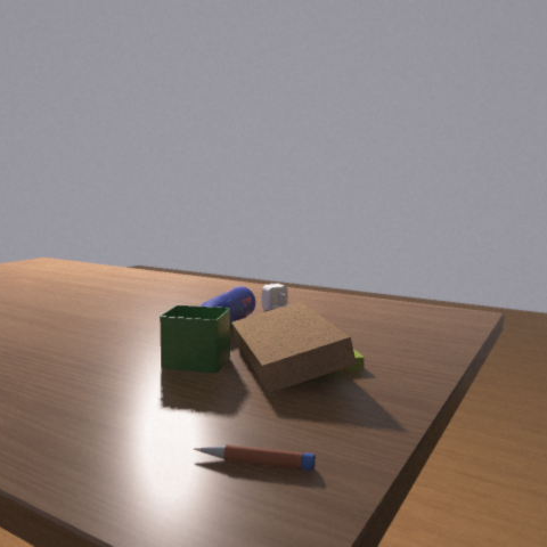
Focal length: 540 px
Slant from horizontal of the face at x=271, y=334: 15°
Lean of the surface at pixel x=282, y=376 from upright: 0°
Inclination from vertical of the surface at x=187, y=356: 0°
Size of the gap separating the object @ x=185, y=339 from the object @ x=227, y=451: 0.179 metres
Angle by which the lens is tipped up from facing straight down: 80°
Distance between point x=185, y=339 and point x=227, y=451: 0.207 metres
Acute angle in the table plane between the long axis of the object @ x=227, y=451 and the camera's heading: 81°
